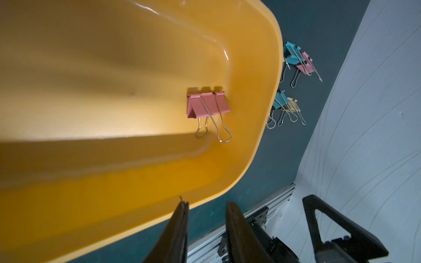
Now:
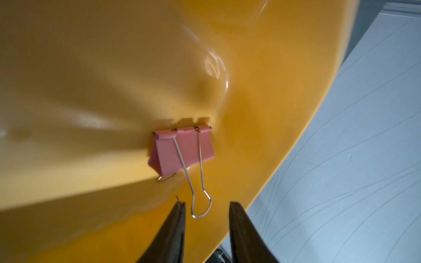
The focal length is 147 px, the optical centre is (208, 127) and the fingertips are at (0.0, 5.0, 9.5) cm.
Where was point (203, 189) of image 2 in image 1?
[224, 127]
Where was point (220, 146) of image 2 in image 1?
[232, 104]
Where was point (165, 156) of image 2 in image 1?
[196, 108]
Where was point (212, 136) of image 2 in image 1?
[226, 98]
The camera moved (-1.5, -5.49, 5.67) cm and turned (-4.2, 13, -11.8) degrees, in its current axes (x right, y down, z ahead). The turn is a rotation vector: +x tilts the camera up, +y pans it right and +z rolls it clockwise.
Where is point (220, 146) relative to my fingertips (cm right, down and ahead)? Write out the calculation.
Same point in image 1: (232, 104)
Lens distortion: small
Corrected for the turn = (232, 104) rotated by (4.2, -13, 11.8) degrees = (204, 95)
Parallax in y = 95 - 146 = -51 px
Pixels from centre = 95 - 127 = -32 px
Depth = (focal length * move down - pixels from centre * move ahead) / parallax = (147 * (-5.49) - (-32) * 5.67) / (-51) = (-807.03 - (-181.44)) / (-51) = -625.59 / (-51) = 12.3 cm
Right of the camera = (x - centre x) * depth / focal length = (220 - 208) * 12.3 / 147 = 1.0 cm
Down from the camera = (y - centre y) * depth / focal length = (146 - 127) * 12.3 / 147 = 1.6 cm
Offset = (right, down, depth) - fingertips = (1.0, 1.6, 12.3) - (0.0, 5.0, 9.5) = (1.0, -3.4, 2.8) cm
Between the fingers? no
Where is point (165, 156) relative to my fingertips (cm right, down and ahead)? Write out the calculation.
Same point in image 1: (196, 108)
Lens distortion: small
Corrected for the turn = (196, 108) rotated by (4.2, -13, 11.8) degrees = (167, 90)
Parallax in y = 90 - 156 = -66 px
Pixels from centre = 90 - 127 = -37 px
Depth = (focal length * move down - pixels from centre * move ahead) / parallax = (147 * (-5.49) - (-37) * 5.67) / (-66) = (-807.03 - (-209.79)) / (-66) = -597.24 / (-66) = 9.0 cm
Right of the camera = (x - centre x) * depth / focal length = (165 - 208) * 9.0 / 147 = -2.6 cm
Down from the camera = (y - centre y) * depth / focal length = (156 - 127) * 9.0 / 147 = 1.8 cm
Offset = (right, down, depth) - fingertips = (-2.6, 1.8, 9.0) - (0.0, 5.0, 9.5) = (-2.6, -3.2, -0.5) cm
Between the fingers? no
